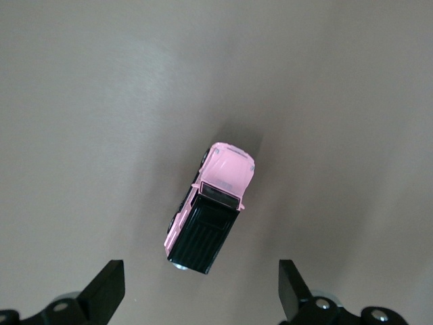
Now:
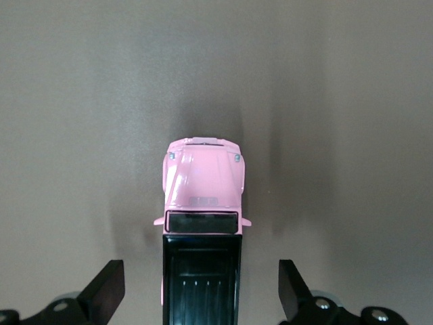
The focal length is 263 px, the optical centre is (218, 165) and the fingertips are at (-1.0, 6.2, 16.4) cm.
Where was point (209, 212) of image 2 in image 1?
[224, 192]
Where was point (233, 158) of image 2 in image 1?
[249, 167]
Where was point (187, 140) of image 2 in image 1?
[228, 145]
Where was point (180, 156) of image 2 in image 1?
[222, 154]
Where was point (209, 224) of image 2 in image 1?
[222, 198]
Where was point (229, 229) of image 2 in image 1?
[233, 206]
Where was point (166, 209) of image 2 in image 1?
[201, 180]
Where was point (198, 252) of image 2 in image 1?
[213, 210]
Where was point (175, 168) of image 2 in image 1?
[216, 159]
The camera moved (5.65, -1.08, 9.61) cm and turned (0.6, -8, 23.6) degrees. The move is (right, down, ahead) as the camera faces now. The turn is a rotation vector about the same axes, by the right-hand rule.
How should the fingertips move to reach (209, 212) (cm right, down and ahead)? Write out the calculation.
Match in image 1: (224, 192)
Lens distortion: small
Without the rotation = (224, 192) rotated by (-0.6, 8, -23.6) degrees = (271, 183)
Disparity in x = 271 - 209 = 62 px
Pixels from centre = 271 - 218 = 53 px
Depth = (focal length · move right - pixels from centre · move ahead) / disparity = (263 · 5.65 - 53 · 9.61) / 62 = (1485.95 - 509.33) / 62 = 976.62 / 62 = 15.8 cm
Right of the camera = (x - centre x) · depth / focal length = (209 - 218) · 15.8 / 263 = -0.5 cm
Down from the camera = (y - centre y) · depth / focal length = (212 - 165) · 15.8 / 263 = 2.8 cm
Offset = (right, down, depth) - fingertips = (-0.5, 2.8, 15.8) - (-1.0, 6.2, 16.4) = (0.5, -3.4, -0.6) cm
Between the fingers? no
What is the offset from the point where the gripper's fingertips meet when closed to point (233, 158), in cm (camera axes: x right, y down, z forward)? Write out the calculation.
Match in image 1: (249, 167)
Lens distortion: small
Without the rotation = (249, 167) rotated by (-0.6, 8, -23.6) degrees = (285, 149)
Disparity in x = 285 - 233 = 52 px
Pixels from centre = 285 - 218 = 67 px
Depth = (focal length · move right - pixels from centre · move ahead) / disparity = (263 · 5.65 - 67 · 9.61) / 52 = (1485.95 - 643.87) / 52 = 842.08 / 52 = 16.2 cm
Right of the camera = (x - centre x) · depth / focal length = (233 - 218) · 16.2 / 263 = 0.9 cm
Down from the camera = (y - centre y) · depth / focal length = (158 - 165) · 16.2 / 263 = -0.4 cm
Offset = (right, down, depth) - fingertips = (0.9, -0.4, 16.2) - (-1.0, 6.2, 16.4) = (1.9, -6.6, -0.2) cm
Between the fingers? no
